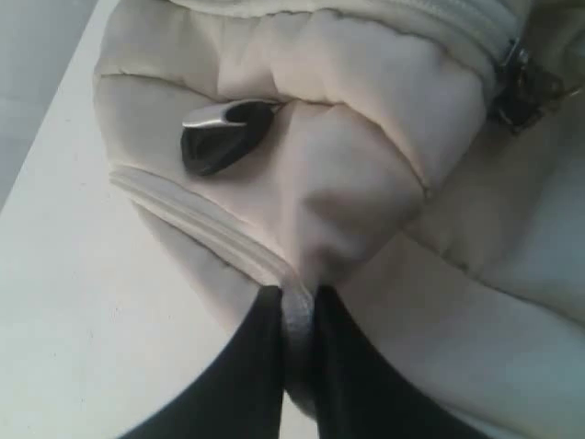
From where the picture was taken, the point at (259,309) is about 10.1 cm away.
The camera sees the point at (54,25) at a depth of 59.2 cm.
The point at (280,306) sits 10.3 cm from the camera.
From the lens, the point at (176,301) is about 42.8 cm away.
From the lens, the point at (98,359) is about 49.5 cm away.
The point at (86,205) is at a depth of 54.1 cm.
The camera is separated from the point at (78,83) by 58.6 cm.
